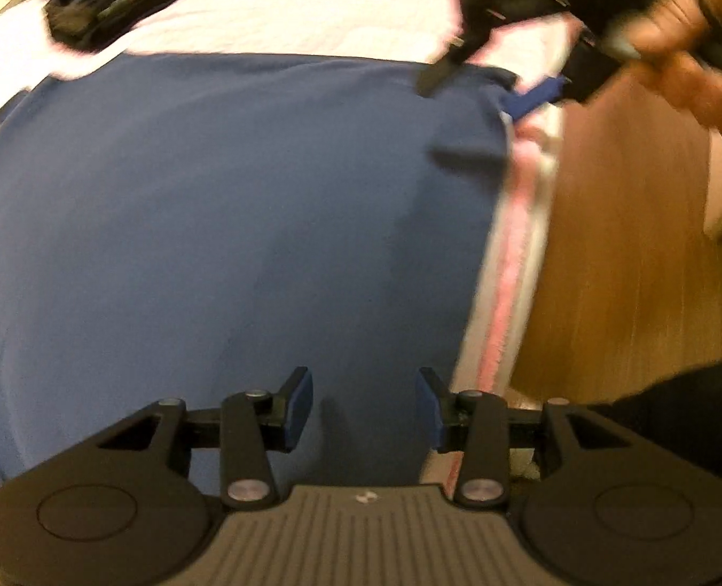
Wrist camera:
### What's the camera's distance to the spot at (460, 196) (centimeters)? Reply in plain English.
The depth of the spot at (460, 196) is 23.8 centimeters.

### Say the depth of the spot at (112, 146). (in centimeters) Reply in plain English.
The distance from the camera to the spot at (112, 146) is 29.3 centimeters.

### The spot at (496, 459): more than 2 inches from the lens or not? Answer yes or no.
yes

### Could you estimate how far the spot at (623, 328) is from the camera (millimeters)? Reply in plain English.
The camera sees the spot at (623, 328) at a depth of 799 millimeters.

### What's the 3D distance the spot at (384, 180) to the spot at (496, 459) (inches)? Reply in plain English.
A string stretched from the spot at (384, 180) to the spot at (496, 459) would measure 8.1 inches.

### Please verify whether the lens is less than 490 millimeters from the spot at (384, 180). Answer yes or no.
yes

